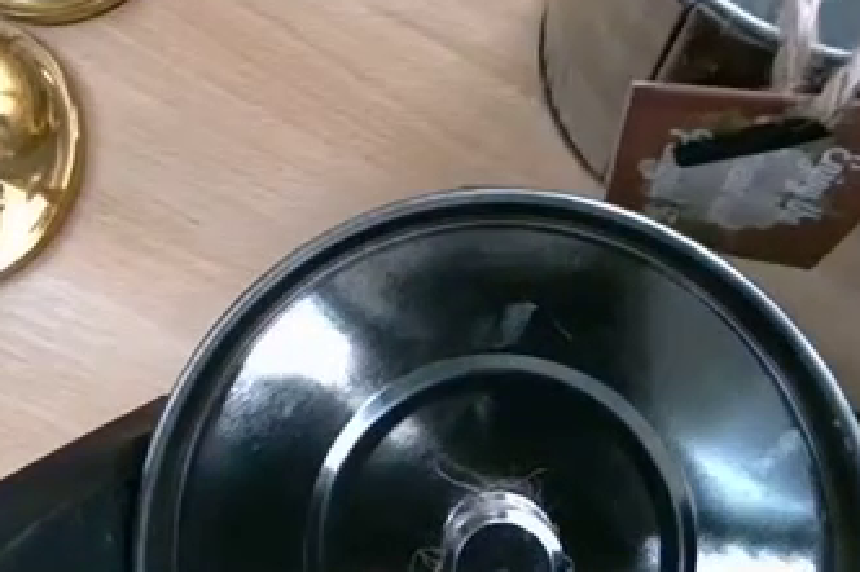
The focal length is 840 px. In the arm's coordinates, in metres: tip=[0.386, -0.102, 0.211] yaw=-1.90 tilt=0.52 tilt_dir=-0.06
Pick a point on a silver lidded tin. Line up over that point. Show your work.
Silver lidded tin: pixel (488, 438)
Spot straight below the gripper: (504, 426)
Error right in the picture ≈ -0.001 m
Error up in the picture ≈ 0.000 m
Picture right, in the arm's axes = (cos(yaw), sin(yaw)) = (cos(-1.90), sin(-1.90)) = (-0.323, -0.946)
Picture up, in the arm's axes = (-sin(yaw), cos(yaw)) = (0.946, -0.323)
Move = error right × picture right + error up × picture up = -0.001 × (-0.323, -0.946) + 0.000 × (0.946, -0.323) = (0.000, 0.001) m
Target = tip + move = (0.386, -0.102) + (0.000, 0.001) = (0.386, -0.101) m
Distance to move = √(0.000² + 0.001²) = 0.001 m
Lined up before moving (within 0.02 m)? 0.001 < 0.02, so yes
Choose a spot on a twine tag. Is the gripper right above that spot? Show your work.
Twine tag: pixel (775, 174)
Spot straight below the gripper: (504, 426)
Error right in the picture ≈ 0.037 m
Error up in the picture ≈ 0.034 m
Picture right, in the arm's axes = (cos(yaw), sin(yaw)) = (cos(-1.90), sin(-1.90)) = (-0.323, -0.946)
Picture up, in the arm's axes = (-sin(yaw), cos(yaw)) = (0.946, -0.323)
Move = error right × picture right + error up × picture up = 0.037 × (-0.323, -0.946) + 0.034 × (0.946, -0.323) = (0.020, -0.046) m
Target = tip + move = (0.386, -0.102) + (0.020, -0.046) = (0.406, -0.148) m
Distance to move = √(0.020² + (-0.046)²) = 0.050 m
Lined up (within 0.02 m)? 0.050 ≥ 0.02, so no
